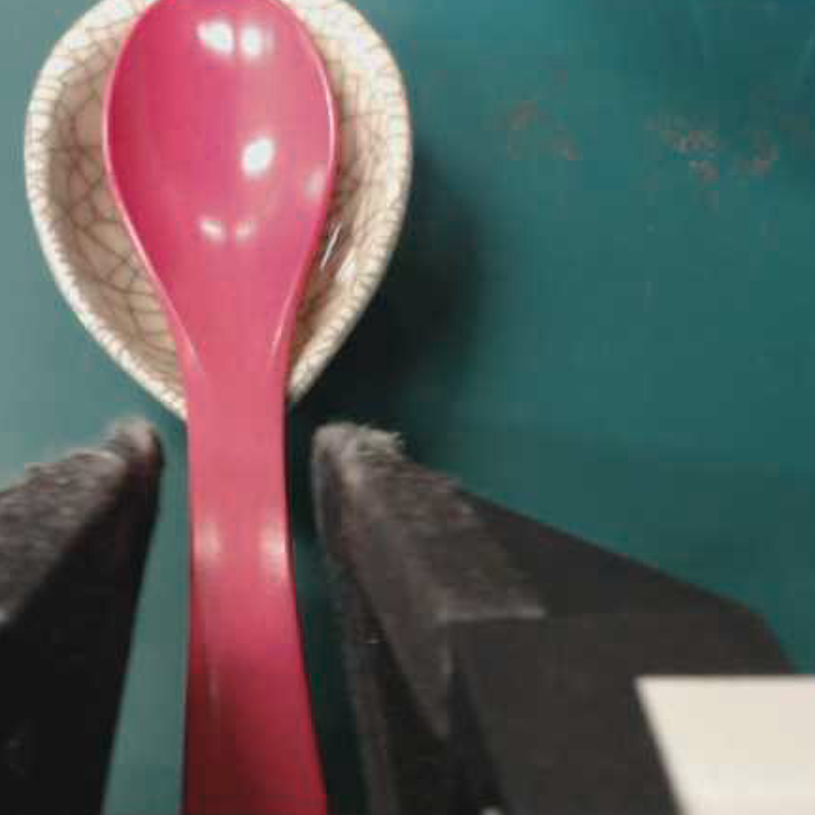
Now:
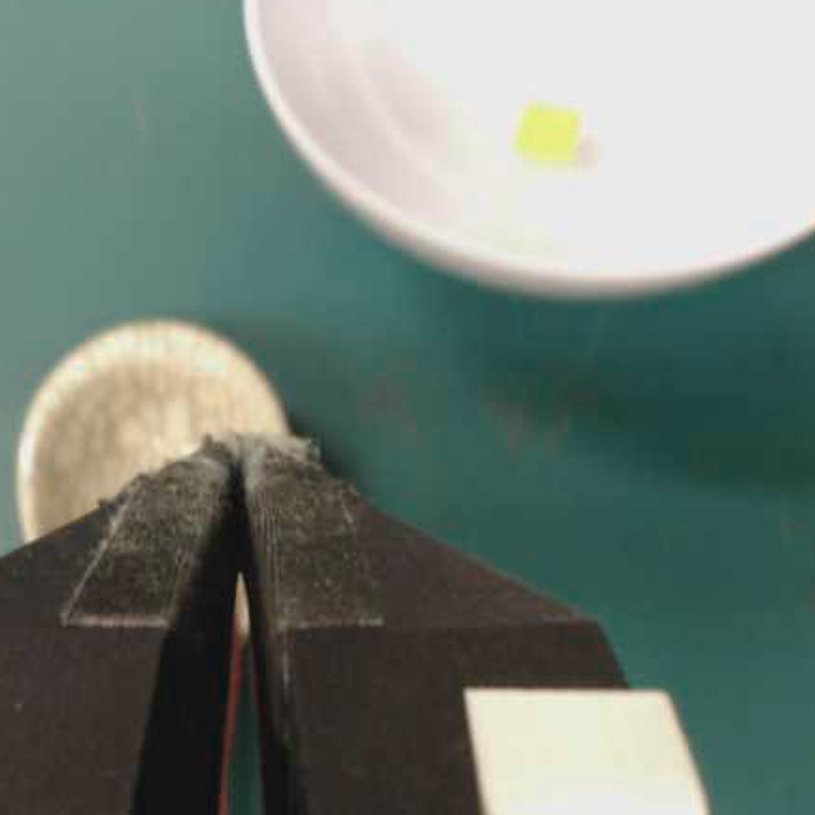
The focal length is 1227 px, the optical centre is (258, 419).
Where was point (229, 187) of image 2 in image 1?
out of view
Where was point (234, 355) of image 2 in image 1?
[332, 2]
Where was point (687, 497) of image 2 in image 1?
out of view
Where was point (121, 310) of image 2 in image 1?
hidden
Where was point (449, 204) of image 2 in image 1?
out of view
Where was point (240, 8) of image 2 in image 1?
out of view
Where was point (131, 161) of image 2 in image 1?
out of view
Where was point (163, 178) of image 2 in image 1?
out of view
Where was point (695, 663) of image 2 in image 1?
out of view
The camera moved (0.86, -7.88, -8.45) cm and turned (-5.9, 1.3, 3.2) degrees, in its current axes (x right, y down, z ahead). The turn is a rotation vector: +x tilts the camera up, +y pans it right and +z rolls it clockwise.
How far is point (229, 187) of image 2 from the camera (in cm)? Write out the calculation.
Same point in image 1: out of view, so can't triangulate
Depth ≈ 34.9 cm
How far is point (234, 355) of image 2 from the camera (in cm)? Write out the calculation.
Same point in image 1: (332, 2)
Lens distortion: small
Corrected for the turn = (332, 2) rotated by (5.9, -1.3, -3.2) degrees = (279, -147)
Shift in y = -147 − 355 = -502 px
Pixels from centre = -147 − 419 = -566 px
Depth = (focal length × move down − pixels from centre × move ahead) / shift = (1227 × (-7.88) − (-566) × (-8.45)) / (-502) = (-9668.76 − 4782.7) / (-502) = -14451.46 / (-502) = 28.8 cm
